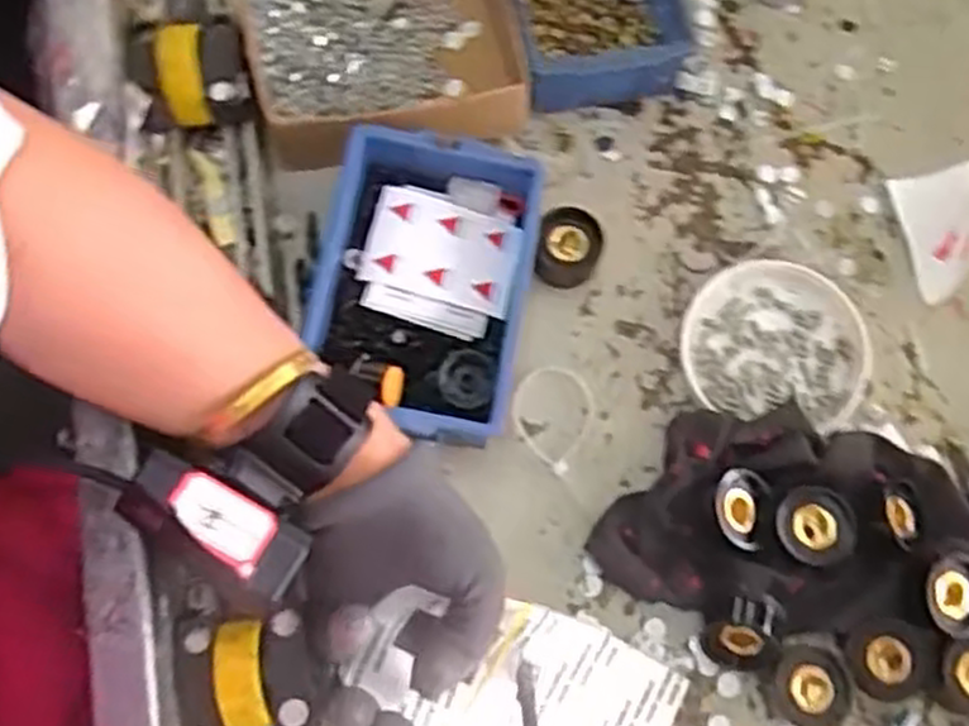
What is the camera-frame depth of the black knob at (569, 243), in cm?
50.1
